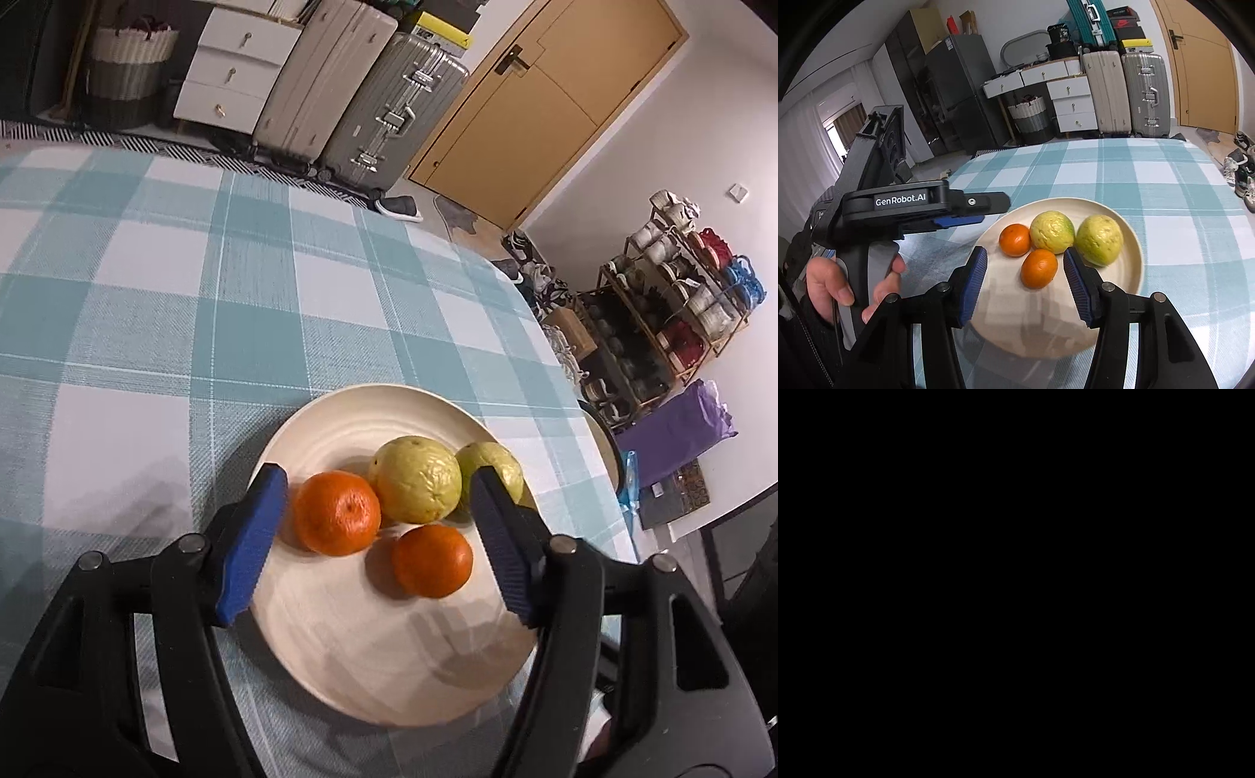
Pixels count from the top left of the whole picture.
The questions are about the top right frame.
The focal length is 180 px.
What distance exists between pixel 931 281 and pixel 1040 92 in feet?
6.272

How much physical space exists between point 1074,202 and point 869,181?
9.06 inches

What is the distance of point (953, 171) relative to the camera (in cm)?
198.3

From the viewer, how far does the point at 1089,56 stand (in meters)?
0.980

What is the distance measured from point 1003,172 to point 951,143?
7.700 ft

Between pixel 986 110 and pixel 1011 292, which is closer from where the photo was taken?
pixel 1011 292

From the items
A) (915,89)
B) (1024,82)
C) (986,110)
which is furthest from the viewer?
(915,89)

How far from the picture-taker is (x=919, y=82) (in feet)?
5.811

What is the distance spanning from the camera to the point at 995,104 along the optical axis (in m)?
1.774

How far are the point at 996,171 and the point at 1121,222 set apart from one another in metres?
0.332

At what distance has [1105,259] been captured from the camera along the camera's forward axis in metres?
0.157

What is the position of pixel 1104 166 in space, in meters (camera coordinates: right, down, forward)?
(0.152, -0.076, 0.321)

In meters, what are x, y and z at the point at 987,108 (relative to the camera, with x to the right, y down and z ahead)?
(-0.398, -1.049, 1.718)

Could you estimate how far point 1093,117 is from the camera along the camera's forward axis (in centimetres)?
135.2

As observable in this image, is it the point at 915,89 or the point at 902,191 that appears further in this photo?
the point at 915,89

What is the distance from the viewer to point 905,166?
4.665 feet

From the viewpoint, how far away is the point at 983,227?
298 millimetres
